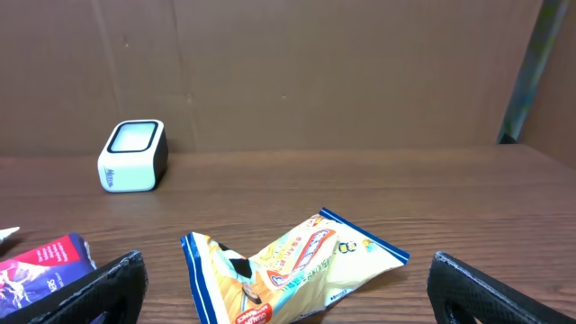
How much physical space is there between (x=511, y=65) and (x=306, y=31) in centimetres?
42.3

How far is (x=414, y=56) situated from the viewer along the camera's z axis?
574 mm

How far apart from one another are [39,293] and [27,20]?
54.1cm

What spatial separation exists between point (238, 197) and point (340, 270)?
228mm

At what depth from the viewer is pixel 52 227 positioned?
16.08 inches

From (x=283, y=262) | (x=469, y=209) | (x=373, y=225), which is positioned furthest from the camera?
(x=469, y=209)

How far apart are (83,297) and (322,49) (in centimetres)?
56.9

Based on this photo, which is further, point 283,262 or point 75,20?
point 75,20

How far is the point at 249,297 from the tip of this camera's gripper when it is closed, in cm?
14.6

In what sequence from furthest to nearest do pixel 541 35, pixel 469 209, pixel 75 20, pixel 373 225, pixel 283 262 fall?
pixel 541 35, pixel 75 20, pixel 469 209, pixel 373 225, pixel 283 262

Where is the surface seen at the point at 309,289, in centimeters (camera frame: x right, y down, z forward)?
(2.0, 11.0, 24.9)

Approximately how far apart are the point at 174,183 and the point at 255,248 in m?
0.233

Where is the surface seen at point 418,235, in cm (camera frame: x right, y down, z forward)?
(17.5, 9.8, 38.3)

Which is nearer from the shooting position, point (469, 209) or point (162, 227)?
point (162, 227)

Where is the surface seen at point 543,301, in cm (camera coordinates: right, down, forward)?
(25.7, 14.1, 28.9)

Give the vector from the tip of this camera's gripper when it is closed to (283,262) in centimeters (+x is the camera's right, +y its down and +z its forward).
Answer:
(-0.2, 7.5, 22.1)

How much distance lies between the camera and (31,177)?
0.545 metres

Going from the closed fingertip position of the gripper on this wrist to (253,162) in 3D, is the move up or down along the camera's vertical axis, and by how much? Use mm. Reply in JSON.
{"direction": "up", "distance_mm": 32}

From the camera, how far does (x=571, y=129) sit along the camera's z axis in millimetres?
553

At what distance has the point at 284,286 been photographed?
9.41 inches

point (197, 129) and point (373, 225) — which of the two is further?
point (197, 129)

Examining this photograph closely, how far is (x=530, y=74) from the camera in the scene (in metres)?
0.599

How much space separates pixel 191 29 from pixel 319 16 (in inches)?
9.50

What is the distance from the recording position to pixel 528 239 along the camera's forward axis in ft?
1.218

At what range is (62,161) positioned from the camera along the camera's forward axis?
609 millimetres

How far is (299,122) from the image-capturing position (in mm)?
628

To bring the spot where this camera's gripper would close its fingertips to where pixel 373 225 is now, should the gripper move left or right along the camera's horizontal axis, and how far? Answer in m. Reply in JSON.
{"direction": "right", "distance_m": 0.122}
